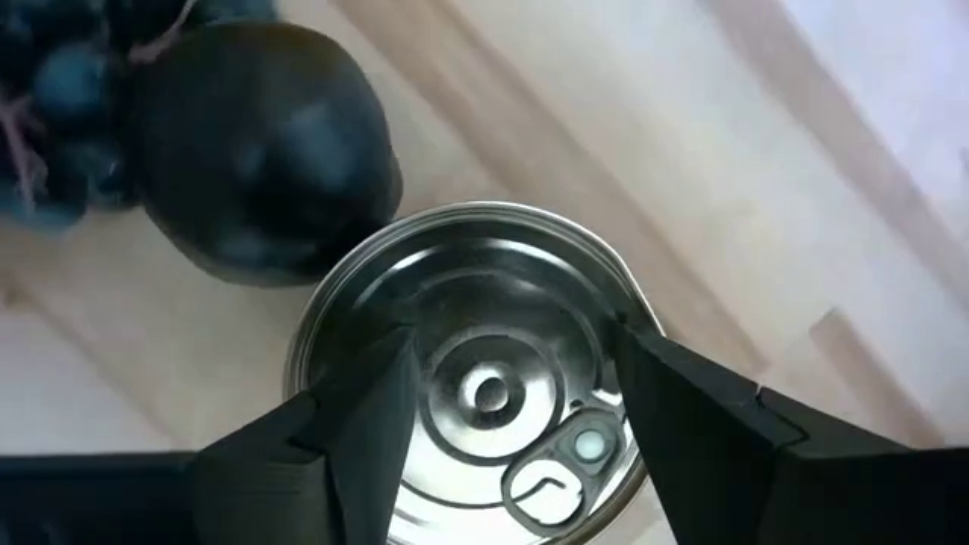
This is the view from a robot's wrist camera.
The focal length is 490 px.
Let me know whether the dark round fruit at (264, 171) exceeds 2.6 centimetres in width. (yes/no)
Yes.
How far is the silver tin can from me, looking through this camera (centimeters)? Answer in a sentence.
Looking through the camera, the silver tin can is about 10.9 centimetres away.
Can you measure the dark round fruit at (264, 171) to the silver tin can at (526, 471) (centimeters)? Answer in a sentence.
A straight line from the dark round fruit at (264, 171) to the silver tin can at (526, 471) would be 8.3 centimetres long.
